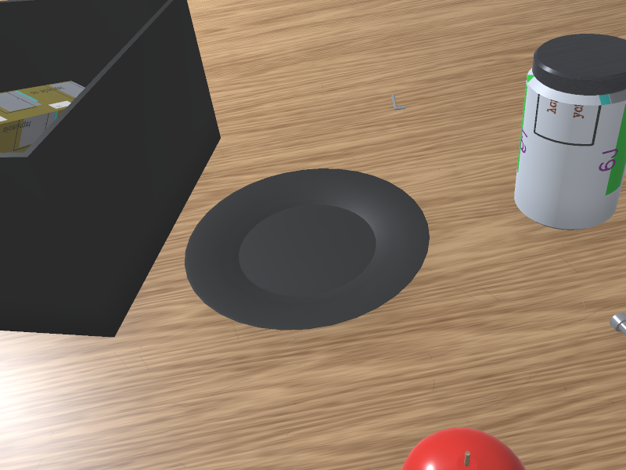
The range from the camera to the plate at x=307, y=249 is 546 millimetres.
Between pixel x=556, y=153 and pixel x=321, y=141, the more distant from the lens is pixel x=321, y=141.
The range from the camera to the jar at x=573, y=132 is 467 millimetres.
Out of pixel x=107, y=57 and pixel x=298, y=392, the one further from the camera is pixel x=107, y=57.
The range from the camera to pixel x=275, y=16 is 998 millimetres.
